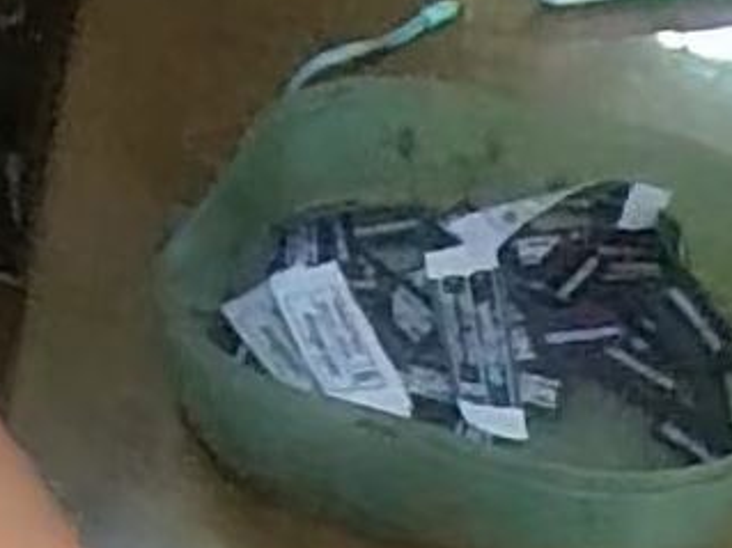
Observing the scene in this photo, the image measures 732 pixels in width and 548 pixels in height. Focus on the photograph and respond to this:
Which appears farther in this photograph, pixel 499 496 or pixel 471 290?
pixel 471 290

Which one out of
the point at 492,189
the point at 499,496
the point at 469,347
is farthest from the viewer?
the point at 492,189

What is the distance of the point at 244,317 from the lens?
1.372 ft

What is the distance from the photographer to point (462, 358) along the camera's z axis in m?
0.40

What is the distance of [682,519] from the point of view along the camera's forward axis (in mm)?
337

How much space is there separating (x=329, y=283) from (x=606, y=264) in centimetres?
8.2

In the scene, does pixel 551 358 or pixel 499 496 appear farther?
pixel 551 358

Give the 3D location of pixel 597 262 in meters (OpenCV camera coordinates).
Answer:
(0.067, -0.003, 0.434)

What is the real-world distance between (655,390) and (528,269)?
5.3 cm

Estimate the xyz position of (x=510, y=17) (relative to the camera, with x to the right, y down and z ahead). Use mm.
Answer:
(54, -96, 564)

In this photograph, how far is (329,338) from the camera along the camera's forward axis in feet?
1.34

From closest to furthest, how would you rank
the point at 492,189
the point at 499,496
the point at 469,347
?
the point at 499,496
the point at 469,347
the point at 492,189

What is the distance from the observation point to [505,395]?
0.40m

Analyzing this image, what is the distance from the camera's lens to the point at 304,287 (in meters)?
0.42

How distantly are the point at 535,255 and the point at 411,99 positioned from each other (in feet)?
0.19

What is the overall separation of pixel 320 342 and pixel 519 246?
71 millimetres

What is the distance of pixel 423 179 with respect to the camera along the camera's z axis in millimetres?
451

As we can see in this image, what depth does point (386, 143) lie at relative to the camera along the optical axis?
445 millimetres

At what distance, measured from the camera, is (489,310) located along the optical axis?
16.23 inches

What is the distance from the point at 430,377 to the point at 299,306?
0.04 m

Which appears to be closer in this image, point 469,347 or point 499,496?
point 499,496

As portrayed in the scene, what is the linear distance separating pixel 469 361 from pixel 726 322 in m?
0.08

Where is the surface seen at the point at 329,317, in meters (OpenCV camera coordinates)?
(-0.010, 0.012, 0.410)
